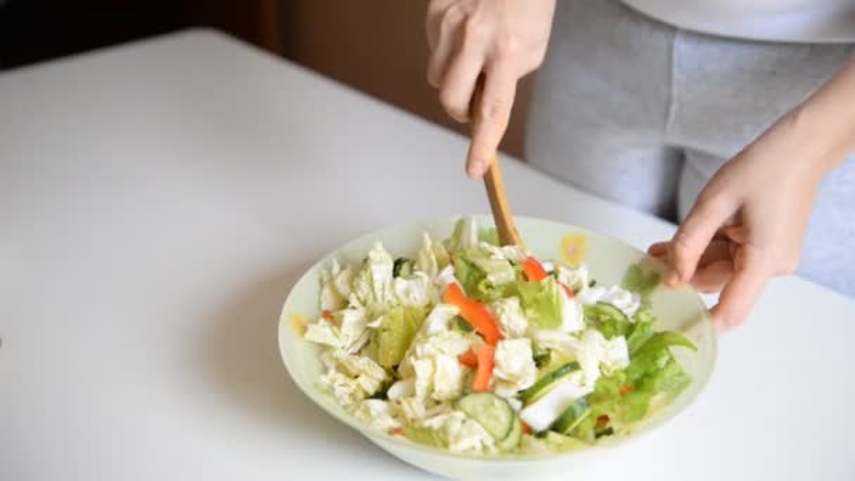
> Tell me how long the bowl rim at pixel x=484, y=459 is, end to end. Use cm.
roughly 26.5 cm
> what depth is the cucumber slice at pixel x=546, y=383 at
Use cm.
roughly 92.6 cm
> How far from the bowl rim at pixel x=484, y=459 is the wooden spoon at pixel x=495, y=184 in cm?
roughly 23.6 cm
